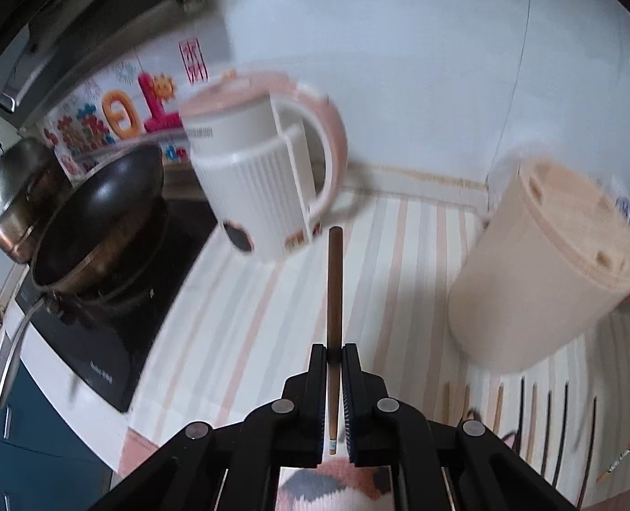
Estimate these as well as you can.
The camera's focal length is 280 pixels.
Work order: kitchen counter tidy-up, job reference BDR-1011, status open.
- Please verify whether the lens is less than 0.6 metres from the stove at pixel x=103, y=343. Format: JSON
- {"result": true}
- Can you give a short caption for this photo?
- A robot gripper holds a thin stick over a striped kitchen counter covering beside a stove.
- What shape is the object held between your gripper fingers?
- It is a long, thin, straight stick.
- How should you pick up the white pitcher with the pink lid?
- Hold it upright by its handle.
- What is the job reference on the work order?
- BDR-1011
